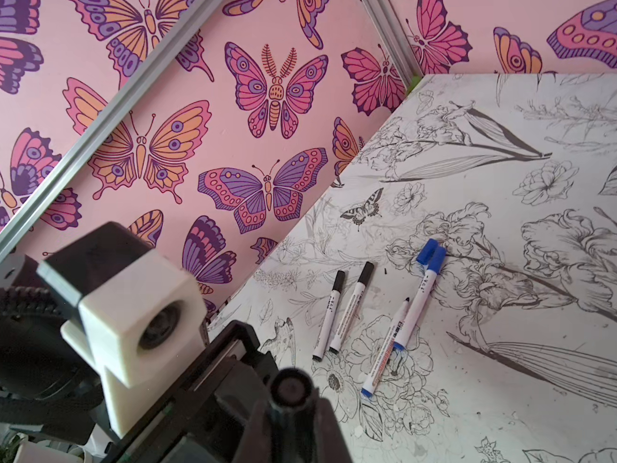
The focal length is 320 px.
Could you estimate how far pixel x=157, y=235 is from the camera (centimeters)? I'd estimate 65.6cm.
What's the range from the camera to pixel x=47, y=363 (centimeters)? The camera is 15.4cm from pixel x=47, y=363.
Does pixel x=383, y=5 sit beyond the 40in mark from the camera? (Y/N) N.
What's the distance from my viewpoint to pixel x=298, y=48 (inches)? Somewhere near 25.4in.
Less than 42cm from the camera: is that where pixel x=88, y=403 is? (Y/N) Y.
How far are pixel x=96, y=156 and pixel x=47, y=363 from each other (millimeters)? 518mm
